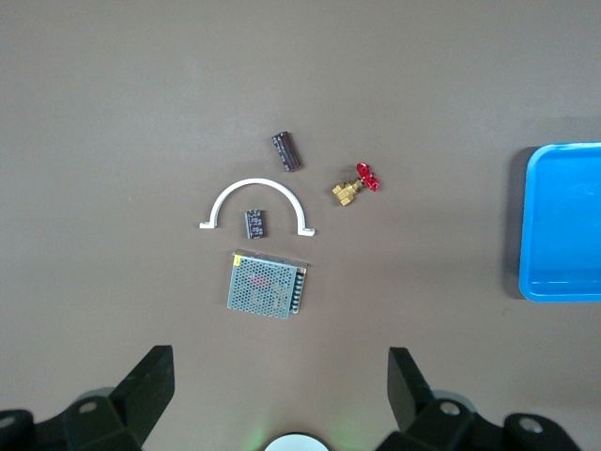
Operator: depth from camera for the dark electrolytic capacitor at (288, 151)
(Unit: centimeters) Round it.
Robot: Around 60cm.
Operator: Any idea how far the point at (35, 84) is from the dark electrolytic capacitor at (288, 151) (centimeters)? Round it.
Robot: Estimated: 46cm.
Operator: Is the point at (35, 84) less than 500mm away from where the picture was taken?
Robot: No
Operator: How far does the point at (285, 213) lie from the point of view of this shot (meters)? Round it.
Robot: 0.64m.
